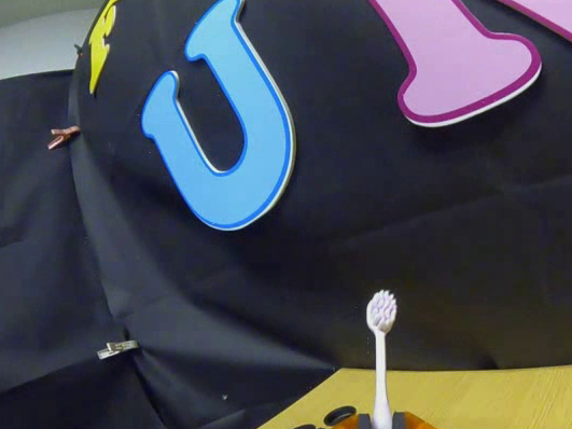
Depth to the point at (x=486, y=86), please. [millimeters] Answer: 225 millimeters
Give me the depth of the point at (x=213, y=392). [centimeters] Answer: 70.2 centimeters
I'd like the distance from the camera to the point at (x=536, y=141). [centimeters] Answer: 21.6 centimeters
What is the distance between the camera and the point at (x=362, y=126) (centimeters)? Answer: 32.1 centimeters
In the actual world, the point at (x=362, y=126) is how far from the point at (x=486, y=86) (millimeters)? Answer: 127 millimeters
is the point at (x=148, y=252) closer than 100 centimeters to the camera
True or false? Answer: true
